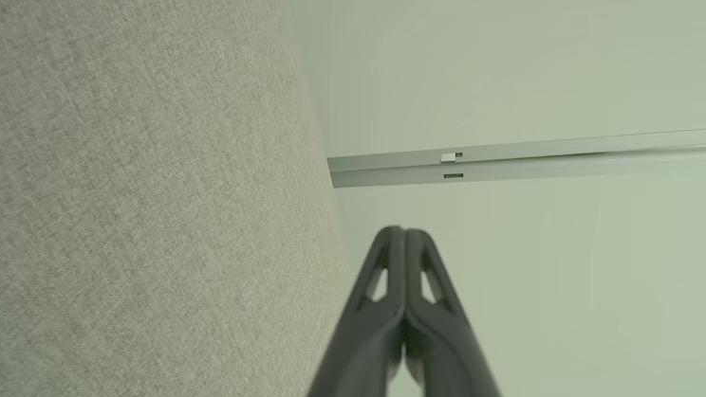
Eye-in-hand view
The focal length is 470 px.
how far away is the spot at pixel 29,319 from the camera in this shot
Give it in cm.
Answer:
13.1 centimetres
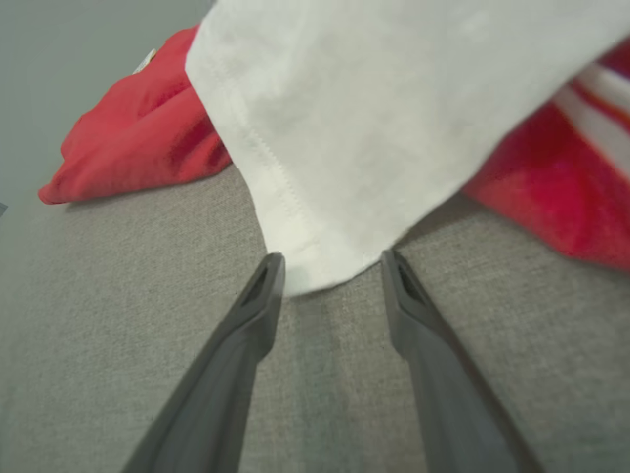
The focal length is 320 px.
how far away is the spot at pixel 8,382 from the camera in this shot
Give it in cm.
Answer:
19.0 centimetres
